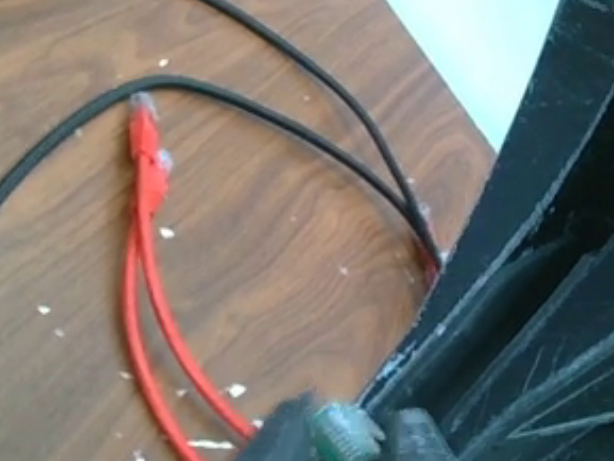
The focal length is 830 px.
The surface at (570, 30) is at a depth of 6.6 in.
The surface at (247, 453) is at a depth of 4.5 in.
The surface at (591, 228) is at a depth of 7.0 in.
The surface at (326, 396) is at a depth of 17.0 in.
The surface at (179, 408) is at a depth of 14.5 in.
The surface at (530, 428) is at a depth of 6.5 in.
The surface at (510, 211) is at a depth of 6.8 in.
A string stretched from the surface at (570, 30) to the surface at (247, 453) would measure 4.3 in.
